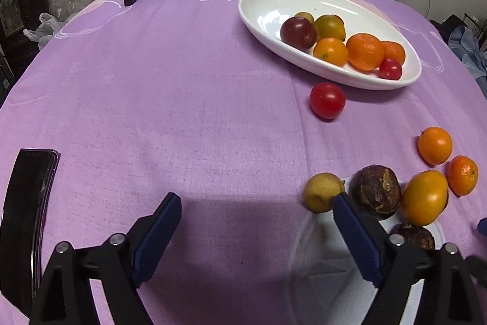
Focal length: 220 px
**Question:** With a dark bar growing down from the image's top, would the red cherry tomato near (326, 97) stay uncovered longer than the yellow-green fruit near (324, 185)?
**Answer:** no

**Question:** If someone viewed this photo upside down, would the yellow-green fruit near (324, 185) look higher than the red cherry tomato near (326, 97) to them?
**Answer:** yes

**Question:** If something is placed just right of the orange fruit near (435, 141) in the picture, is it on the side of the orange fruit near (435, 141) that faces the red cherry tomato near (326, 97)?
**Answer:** no

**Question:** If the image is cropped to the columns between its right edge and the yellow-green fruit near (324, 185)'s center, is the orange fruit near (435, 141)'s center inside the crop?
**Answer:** yes

